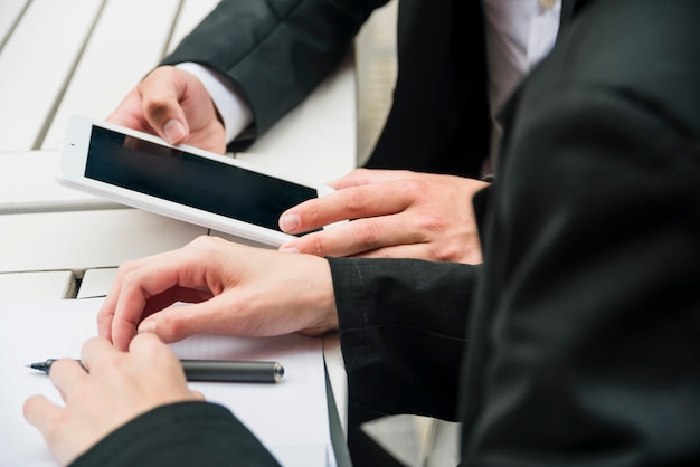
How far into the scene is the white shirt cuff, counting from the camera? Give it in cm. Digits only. 86.0
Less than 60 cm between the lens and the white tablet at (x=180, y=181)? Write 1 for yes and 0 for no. 0
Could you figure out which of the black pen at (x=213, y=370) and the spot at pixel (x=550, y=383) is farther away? black pen at (x=213, y=370)
